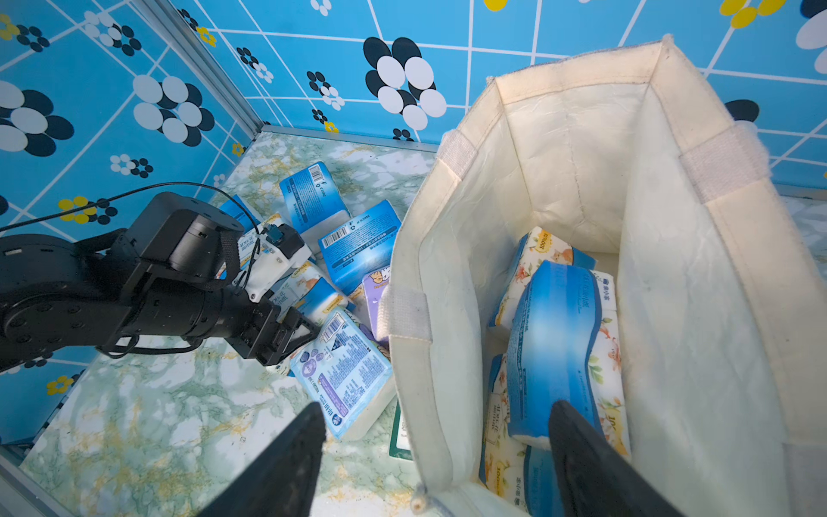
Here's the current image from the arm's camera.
- If this image were projected onto a see-through screen, is the bag at (598, 147) on the right or left for viewers on the projector's side?
(1) right (2) left
- (1) right
- Should the gripper head right in the camera's view if it wants to get sideways closer to the blue pack at (357, 248)?
(1) yes (2) no
- (2) no
